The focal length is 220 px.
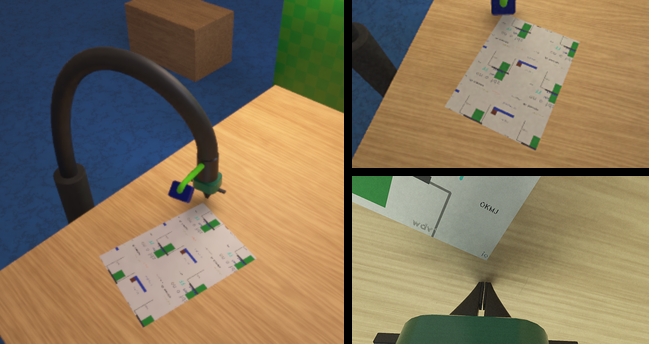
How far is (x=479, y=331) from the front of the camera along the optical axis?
0.276 feet

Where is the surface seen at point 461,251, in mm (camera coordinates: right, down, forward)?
(-24, -5, 132)

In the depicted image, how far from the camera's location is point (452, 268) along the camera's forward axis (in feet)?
0.459

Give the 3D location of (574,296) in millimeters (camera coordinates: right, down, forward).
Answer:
(52, 25, 152)

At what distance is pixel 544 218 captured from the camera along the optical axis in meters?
0.117

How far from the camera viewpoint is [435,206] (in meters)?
0.114

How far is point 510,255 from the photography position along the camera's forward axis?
13.3 cm

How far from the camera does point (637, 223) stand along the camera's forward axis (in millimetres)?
118

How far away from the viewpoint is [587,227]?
12.0cm

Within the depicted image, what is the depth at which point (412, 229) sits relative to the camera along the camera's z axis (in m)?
0.123

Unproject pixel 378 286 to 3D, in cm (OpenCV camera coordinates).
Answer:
(-8.4, 1.8, 15.1)

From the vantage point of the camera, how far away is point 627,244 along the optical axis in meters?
0.126
